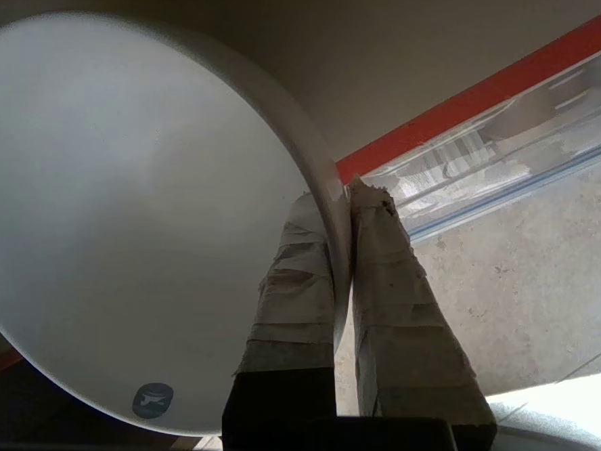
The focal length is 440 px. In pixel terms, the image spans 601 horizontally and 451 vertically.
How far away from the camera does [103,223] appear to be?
0.175 metres

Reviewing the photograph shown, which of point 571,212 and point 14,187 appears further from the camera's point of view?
point 571,212

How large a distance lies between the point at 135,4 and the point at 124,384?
0.538 feet

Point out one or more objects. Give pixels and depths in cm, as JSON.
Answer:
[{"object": "dish", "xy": [105, 215], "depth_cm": 17.4}]

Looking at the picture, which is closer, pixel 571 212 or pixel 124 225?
pixel 124 225

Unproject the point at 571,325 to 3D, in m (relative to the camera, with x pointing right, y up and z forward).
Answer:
(0.402, -0.148, 0.637)

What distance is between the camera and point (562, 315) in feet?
2.095

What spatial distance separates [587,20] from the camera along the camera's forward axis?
131 millimetres

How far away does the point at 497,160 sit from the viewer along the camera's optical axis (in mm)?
336

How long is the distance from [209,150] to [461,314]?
64.0 cm

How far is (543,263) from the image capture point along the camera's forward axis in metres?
0.631

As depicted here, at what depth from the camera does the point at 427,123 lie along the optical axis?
160 millimetres

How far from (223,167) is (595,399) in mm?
736

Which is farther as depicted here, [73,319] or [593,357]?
[593,357]

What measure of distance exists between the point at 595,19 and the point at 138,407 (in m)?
0.200

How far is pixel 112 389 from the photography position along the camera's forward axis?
164mm

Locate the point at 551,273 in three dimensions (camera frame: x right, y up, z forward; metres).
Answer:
(0.367, -0.071, 0.629)

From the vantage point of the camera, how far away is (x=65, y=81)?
0.138 metres
